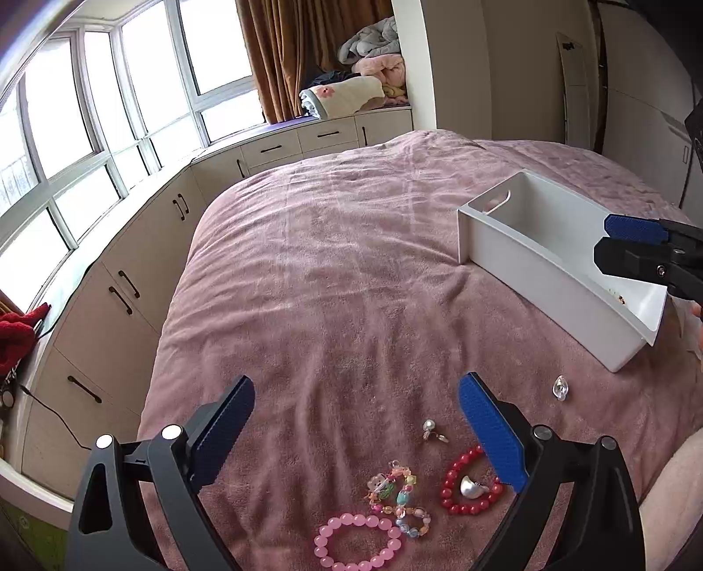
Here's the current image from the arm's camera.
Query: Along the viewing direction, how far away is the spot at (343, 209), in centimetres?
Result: It's about 50.0 cm away.
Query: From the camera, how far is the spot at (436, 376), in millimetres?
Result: Estimated at 268 mm.
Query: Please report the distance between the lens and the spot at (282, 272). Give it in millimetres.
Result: It's 408 mm away.
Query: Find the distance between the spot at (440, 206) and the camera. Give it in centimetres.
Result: The camera is 47.2 cm from the spot at (440, 206).
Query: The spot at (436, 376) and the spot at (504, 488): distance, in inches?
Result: Estimated: 5.6 in.
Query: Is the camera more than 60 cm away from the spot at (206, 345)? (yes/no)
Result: No.
